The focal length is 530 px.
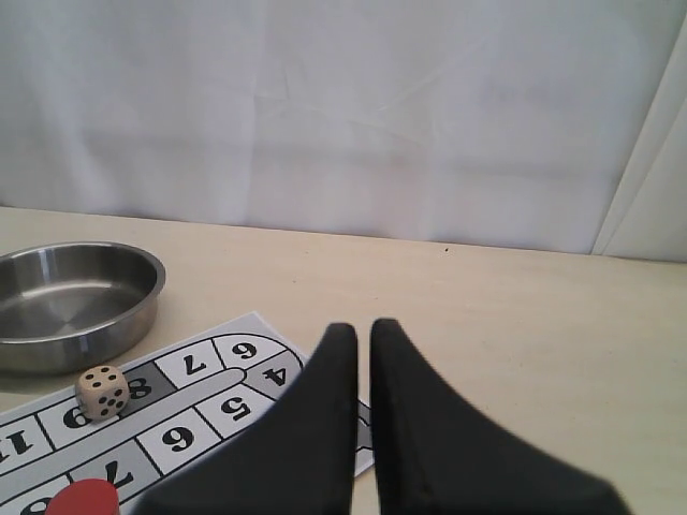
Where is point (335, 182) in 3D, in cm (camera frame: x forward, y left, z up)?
(70.4, 1.0, 7.2)

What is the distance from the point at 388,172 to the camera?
2.279 ft

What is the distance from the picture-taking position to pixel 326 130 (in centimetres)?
67.5

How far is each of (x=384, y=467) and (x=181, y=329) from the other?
44.3 cm

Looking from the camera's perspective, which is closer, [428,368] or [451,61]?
[428,368]

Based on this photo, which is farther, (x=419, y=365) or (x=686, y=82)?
(x=686, y=82)

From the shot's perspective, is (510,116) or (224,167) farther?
(224,167)

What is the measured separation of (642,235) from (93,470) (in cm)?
67.6

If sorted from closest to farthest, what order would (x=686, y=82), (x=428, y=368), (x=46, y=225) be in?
(x=428, y=368) < (x=686, y=82) < (x=46, y=225)

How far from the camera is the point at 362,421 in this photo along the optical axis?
40.9 cm

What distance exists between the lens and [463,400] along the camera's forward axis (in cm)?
8.1

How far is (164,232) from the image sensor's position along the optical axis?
70.3 centimetres

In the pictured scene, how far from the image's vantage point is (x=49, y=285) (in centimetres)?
54.5

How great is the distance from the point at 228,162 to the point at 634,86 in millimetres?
508

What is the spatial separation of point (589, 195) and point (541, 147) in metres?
0.094

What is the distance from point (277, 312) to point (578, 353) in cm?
29.5

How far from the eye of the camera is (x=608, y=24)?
0.605 metres

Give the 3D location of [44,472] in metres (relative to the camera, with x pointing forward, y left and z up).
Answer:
(0.350, 0.196, -0.155)

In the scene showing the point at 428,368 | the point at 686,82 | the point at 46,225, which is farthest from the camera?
the point at 46,225

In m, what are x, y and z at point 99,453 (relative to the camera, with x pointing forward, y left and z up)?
(0.367, 0.168, -0.149)

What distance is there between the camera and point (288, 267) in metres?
0.631

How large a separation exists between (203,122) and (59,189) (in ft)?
0.757

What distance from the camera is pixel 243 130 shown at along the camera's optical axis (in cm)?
68.0
